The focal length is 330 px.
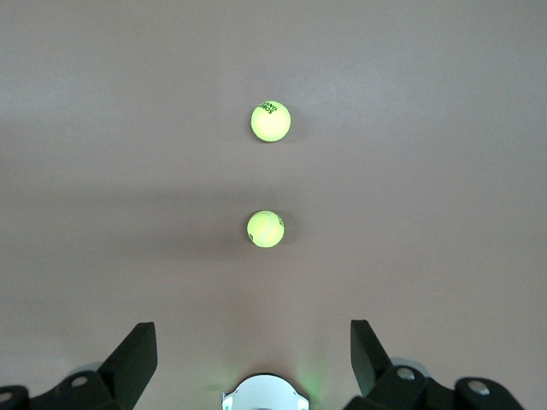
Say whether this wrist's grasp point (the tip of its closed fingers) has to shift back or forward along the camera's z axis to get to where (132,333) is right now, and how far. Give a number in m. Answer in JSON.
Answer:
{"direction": "back", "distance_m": 0.027}

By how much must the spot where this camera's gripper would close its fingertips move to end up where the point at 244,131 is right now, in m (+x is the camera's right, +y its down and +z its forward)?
(-0.045, -0.198, 0.442)

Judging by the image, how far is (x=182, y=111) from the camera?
1.971 ft

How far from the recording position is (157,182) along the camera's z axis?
630mm

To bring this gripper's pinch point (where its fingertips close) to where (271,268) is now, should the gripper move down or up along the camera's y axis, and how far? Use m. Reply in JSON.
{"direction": "down", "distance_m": 0.065}

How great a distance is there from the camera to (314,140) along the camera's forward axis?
0.61 m

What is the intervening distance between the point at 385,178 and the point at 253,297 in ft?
1.16

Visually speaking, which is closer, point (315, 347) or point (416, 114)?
point (416, 114)

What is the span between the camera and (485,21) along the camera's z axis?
55.4 centimetres

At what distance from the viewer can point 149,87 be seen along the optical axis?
59.3cm

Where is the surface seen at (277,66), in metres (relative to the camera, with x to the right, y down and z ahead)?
(0.003, -0.247, 0.579)

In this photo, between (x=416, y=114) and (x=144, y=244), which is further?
(x=144, y=244)

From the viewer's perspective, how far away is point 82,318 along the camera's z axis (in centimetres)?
70.0

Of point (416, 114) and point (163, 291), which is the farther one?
point (163, 291)

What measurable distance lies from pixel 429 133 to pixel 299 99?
0.24 meters

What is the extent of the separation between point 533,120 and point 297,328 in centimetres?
59.5

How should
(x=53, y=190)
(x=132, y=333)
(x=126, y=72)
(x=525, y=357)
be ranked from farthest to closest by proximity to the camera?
(x=525, y=357) → (x=53, y=190) → (x=126, y=72) → (x=132, y=333)

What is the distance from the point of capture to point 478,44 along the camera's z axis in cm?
56.2

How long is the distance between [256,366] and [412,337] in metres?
0.34

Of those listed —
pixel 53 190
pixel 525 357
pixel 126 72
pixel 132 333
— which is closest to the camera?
pixel 132 333

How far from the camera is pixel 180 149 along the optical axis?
0.62m

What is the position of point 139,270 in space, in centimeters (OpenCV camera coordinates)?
(-27.7, 13.0, 67.1)

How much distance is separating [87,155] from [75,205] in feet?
0.34

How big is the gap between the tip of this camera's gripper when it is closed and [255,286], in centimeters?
52.0

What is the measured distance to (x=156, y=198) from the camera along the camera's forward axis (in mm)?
638

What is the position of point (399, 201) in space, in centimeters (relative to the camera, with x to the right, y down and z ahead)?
(23.5, -1.0, 62.6)

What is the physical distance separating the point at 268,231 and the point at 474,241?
0.40 metres
